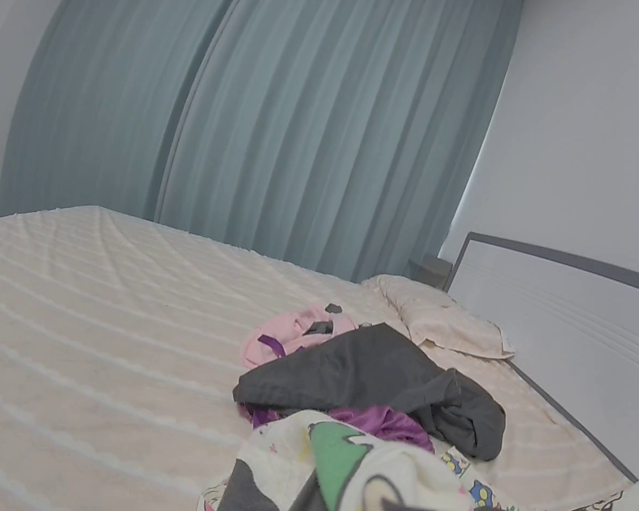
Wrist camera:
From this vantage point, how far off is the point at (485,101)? ~1541 mm
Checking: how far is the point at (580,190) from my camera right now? ~747 mm
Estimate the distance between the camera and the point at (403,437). ~300 mm
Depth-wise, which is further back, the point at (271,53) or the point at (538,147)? the point at (271,53)
